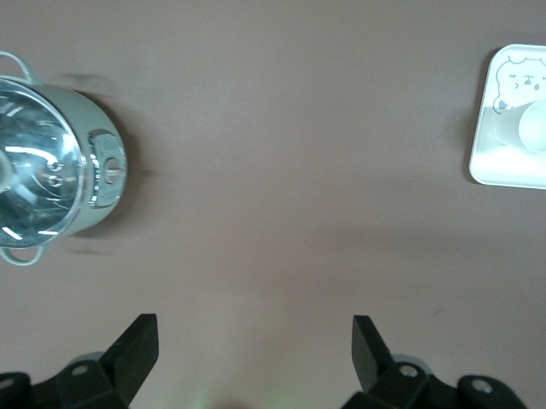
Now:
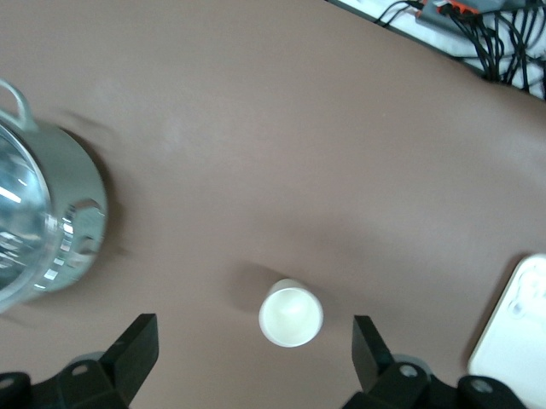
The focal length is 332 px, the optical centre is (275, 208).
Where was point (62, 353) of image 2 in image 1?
[135, 266]
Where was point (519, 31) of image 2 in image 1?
out of view
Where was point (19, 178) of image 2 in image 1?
[49, 135]
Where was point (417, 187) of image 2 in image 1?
[371, 25]
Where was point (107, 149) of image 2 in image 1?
[105, 93]
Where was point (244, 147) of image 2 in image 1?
[209, 49]
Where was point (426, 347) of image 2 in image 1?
[427, 168]
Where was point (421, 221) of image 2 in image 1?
[385, 56]
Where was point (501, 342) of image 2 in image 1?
[494, 140]
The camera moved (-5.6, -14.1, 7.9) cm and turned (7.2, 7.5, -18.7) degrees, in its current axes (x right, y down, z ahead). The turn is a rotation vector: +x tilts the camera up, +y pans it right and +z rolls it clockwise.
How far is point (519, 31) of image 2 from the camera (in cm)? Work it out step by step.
In image 1: out of view, so can't triangulate
Depth by eye ≈ 46.3 cm
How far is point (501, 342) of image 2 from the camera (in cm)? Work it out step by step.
In image 1: (494, 140)
Lens distortion: small
With the camera's turn undone = (494, 140) rotated by (-7.2, -7.5, 18.7) degrees = (439, 246)
Parallax in y = 246 - 342 = -96 px
Pixels from centre = 246 - 208 = 38 px
Depth = (focal length × move down - pixels from centre × move ahead) / parallax = (332 × (-14.1) - 38 × 7.9) / (-96) = (-4681.2 - 300.2) / (-96) = -4981.4 / (-96) = 51.9 cm
